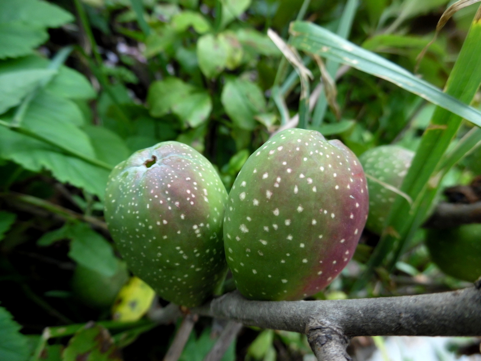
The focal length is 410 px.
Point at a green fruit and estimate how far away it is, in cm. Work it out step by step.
Position in the image: (294, 215)
Edge pixels: (259, 298), (324, 139)
Apparent span = sqrt((324 - 259)**2 + (298 - 139)**2) = 172 px
Real span ~ 4.6 cm
Depth = focal length * real span / apparent span = 410 * 4.6 / 172 = 11.0 cm
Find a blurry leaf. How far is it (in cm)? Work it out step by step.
Position in the image: (179, 101)
Edge pixels: (148, 91), (211, 110)
Apparent span = sqrt((211 - 148)**2 + (110 - 91)**2) = 66 px
Real span ~ 3.5 cm
Depth = focal length * real span / apparent span = 410 * 3.5 / 66 = 21.7 cm
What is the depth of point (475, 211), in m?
0.18
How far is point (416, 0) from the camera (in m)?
0.26
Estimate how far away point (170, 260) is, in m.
0.12
